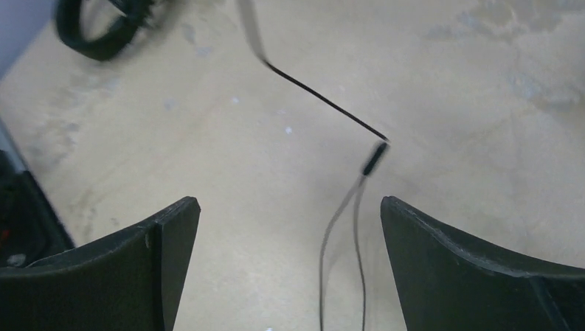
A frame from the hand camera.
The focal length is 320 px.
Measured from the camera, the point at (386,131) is 10.1 inches away.
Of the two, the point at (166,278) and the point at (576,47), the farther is the point at (576,47).
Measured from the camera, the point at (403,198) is 9.3 inches away.
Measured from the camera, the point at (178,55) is 14.7 inches away.
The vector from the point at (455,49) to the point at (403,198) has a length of 5.1 inches.
